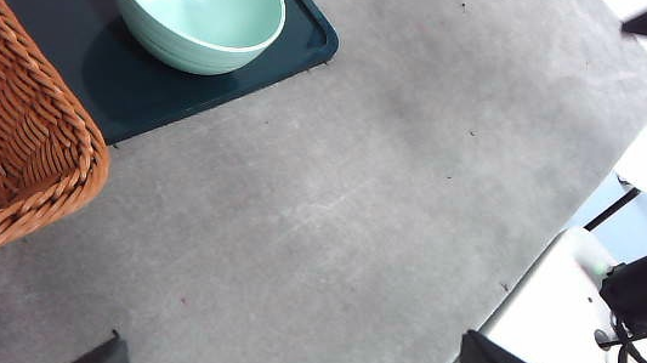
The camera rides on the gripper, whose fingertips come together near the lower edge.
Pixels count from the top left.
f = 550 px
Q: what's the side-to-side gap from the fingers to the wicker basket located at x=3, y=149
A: 0.16 metres left
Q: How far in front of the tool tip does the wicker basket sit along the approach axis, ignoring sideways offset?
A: 0.19 metres
